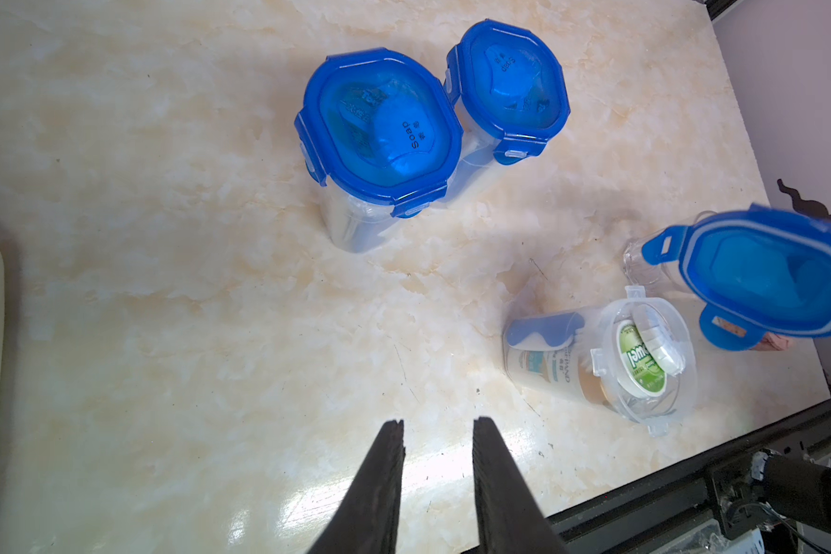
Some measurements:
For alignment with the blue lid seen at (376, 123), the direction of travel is left.
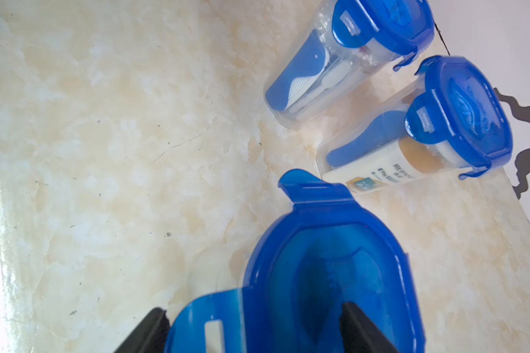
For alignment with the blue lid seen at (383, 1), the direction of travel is right.
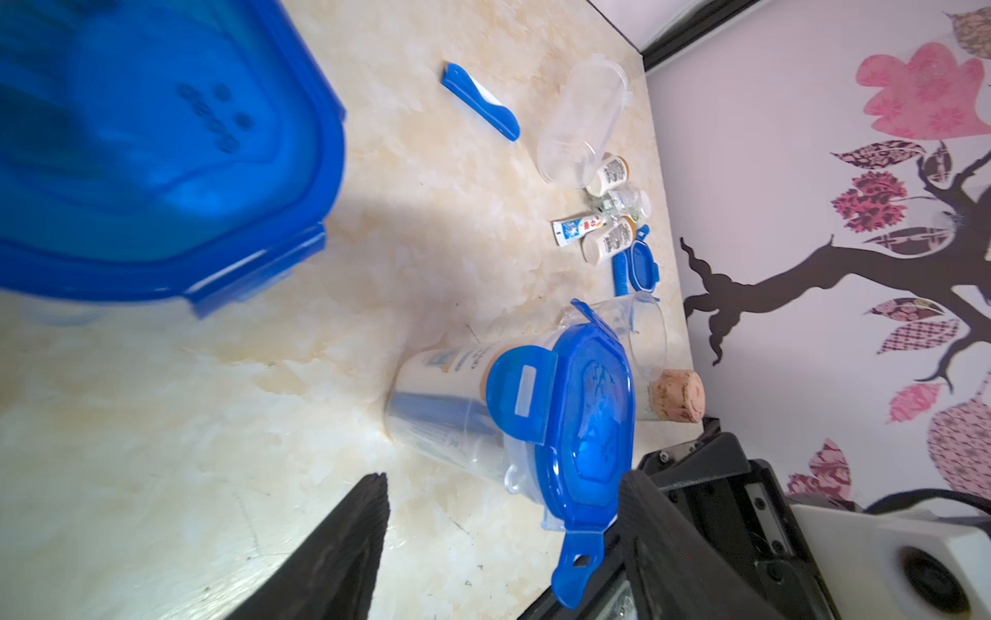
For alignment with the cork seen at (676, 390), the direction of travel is right.
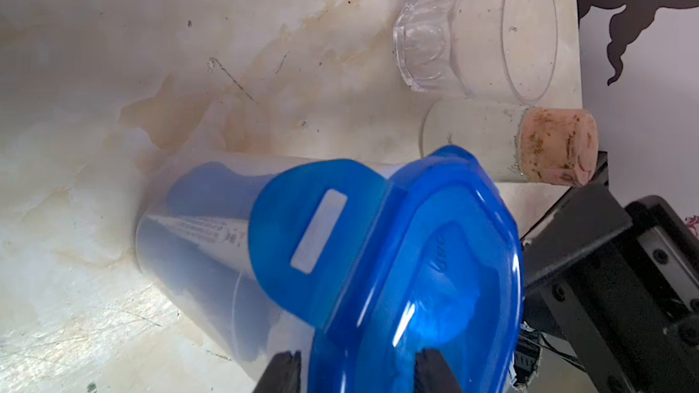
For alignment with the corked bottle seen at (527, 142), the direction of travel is right.
